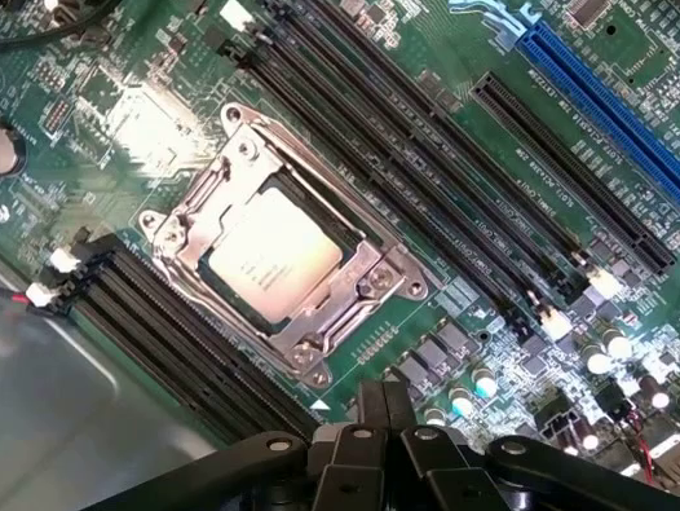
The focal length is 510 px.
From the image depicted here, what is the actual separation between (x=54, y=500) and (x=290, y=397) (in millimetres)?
92

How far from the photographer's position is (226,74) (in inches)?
7.47

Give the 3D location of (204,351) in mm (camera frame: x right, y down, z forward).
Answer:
(-58, 41, 219)

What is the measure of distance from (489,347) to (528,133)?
8.3 cm

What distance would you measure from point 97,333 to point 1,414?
53 millimetres

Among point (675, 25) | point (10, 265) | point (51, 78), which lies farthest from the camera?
point (10, 265)

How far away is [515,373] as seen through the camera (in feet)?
0.656

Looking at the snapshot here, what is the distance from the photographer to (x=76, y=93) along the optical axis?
20.2 cm

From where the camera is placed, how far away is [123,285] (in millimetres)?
216

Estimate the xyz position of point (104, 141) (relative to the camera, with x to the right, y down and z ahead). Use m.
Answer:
(-0.095, -0.046, 0.205)

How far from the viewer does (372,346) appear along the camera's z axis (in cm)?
20.7

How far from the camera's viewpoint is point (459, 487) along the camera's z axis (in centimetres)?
8.6

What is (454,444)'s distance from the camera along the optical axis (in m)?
0.107

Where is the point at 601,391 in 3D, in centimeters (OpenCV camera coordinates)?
(10.2, 5.3, 19.5)

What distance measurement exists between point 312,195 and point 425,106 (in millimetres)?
52

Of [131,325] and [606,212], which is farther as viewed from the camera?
[131,325]

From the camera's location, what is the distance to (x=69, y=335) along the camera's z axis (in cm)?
22.4

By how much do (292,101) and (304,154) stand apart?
1.9 centimetres

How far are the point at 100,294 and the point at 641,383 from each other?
222 mm

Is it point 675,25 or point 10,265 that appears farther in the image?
point 10,265

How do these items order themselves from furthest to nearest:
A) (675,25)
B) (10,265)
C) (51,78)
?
1. (10,265)
2. (51,78)
3. (675,25)

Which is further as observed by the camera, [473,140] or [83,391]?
[83,391]

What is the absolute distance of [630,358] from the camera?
0.191 m
